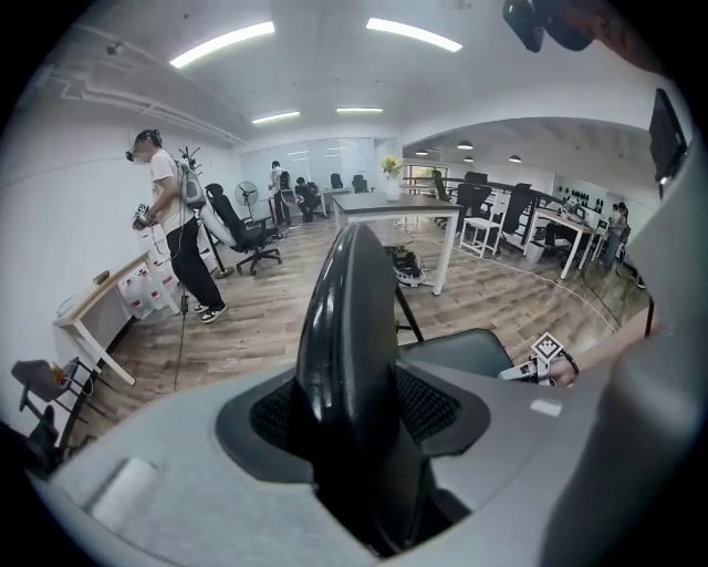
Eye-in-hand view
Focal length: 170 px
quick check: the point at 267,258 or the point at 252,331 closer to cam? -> point at 252,331
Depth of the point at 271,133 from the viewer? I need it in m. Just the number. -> 3.78
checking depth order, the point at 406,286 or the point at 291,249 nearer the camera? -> point at 406,286
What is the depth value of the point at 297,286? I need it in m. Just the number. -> 1.70
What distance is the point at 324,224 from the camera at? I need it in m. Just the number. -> 3.94
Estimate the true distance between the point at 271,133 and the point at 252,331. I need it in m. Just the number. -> 5.72
